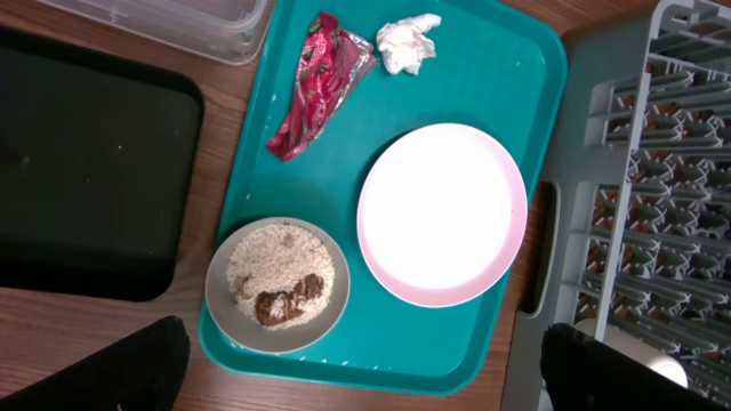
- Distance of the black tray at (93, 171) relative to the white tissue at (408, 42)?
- 0.296 m
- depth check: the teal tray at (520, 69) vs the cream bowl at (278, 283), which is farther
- The teal tray
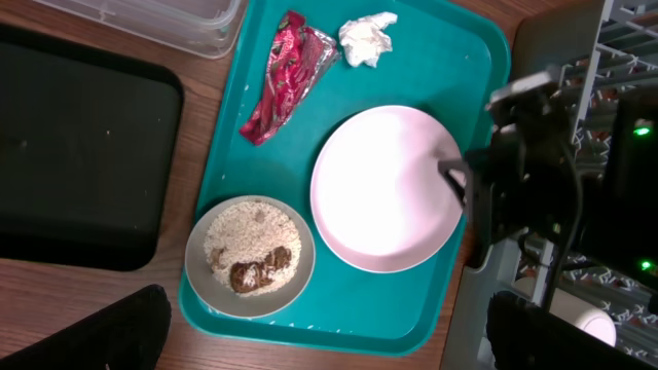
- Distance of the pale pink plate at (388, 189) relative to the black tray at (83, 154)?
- 0.309 m
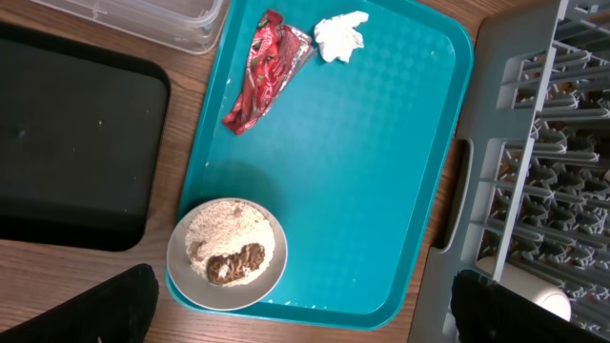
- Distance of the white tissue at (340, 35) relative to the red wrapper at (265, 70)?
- 0.091 m
